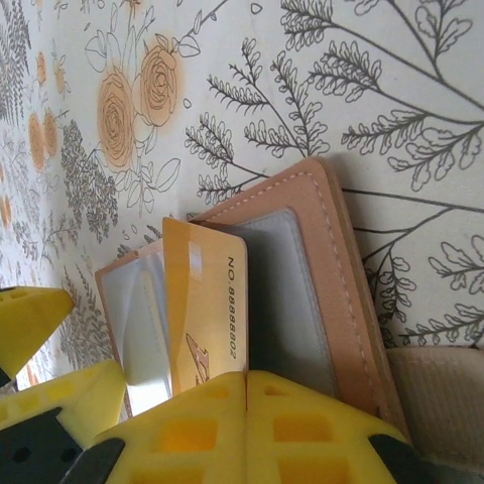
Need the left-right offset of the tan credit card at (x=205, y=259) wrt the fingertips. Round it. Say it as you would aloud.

Left by one centimetre

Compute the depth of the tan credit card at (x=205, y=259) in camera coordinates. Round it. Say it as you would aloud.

Eleven centimetres

